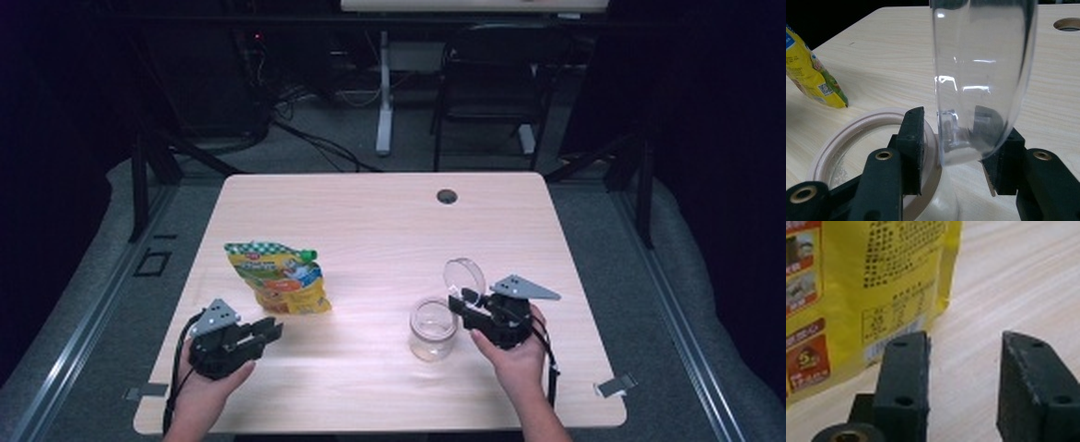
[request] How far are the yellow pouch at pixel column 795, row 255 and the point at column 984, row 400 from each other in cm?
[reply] 11.1
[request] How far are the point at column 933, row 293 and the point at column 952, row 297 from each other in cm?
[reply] 5.0
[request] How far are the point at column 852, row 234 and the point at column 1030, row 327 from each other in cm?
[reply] 13.1
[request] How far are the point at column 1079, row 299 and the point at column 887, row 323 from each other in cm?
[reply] 12.8
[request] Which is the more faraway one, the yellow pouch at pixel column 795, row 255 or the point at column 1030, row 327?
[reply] point at column 1030, row 327
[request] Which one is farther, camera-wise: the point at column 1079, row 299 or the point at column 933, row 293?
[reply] point at column 1079, row 299
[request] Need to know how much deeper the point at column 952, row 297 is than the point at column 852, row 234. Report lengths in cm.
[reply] 11.1
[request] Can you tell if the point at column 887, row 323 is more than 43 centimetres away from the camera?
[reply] no
